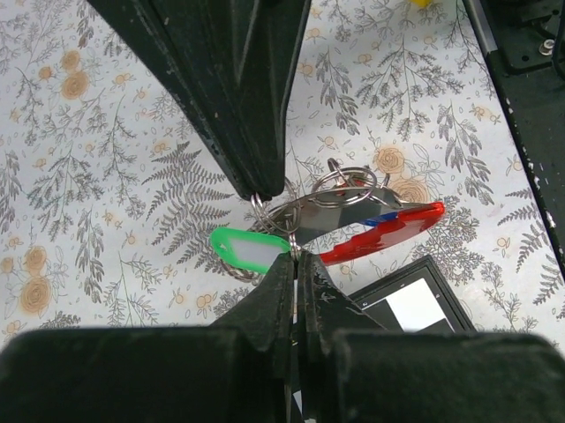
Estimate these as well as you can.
Determine how far the end effector tips are from the green key tag located at (249, 250). Round it.
Answer: 0.02 meters
